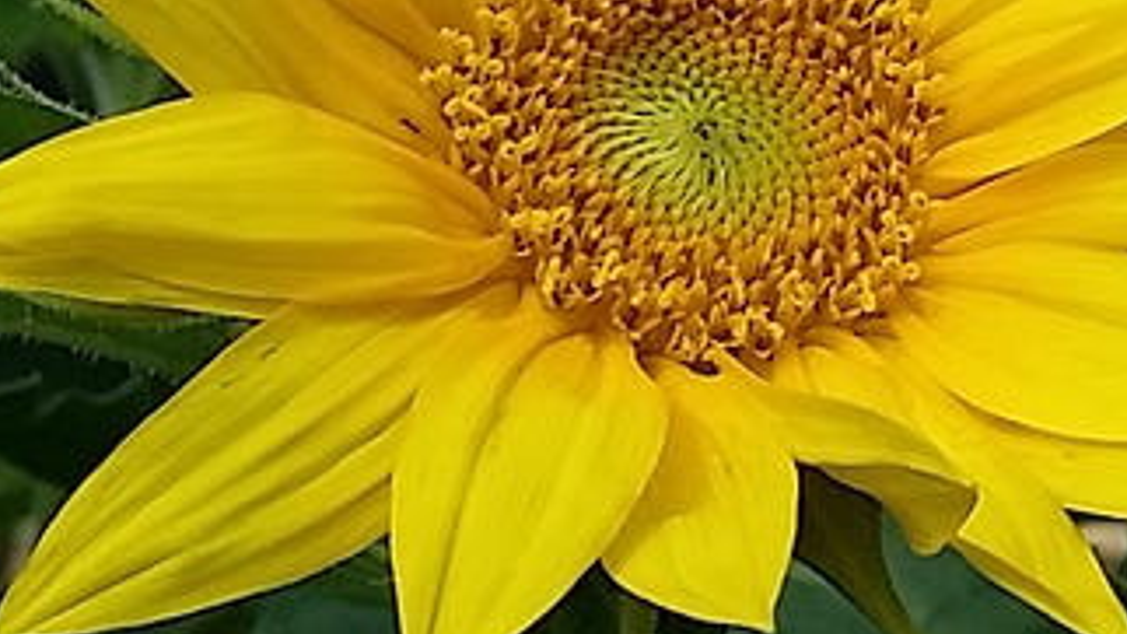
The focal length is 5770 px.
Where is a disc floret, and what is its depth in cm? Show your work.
Location: (694, 134)
Edge pixels: (456, 29), (918, 232)
Apparent size = √((918 - 456)² + (232 - 29)²) = 505 px
Real size ≈ 4.8 cm
Distance = focal length · real size / apparent size = 5770 · 4.8 / 505 = 54.8 cm
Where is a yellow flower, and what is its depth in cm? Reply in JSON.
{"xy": [680, 26], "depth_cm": 55.8}
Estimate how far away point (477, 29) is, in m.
0.549
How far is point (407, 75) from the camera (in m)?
0.543
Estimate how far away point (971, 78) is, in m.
0.552
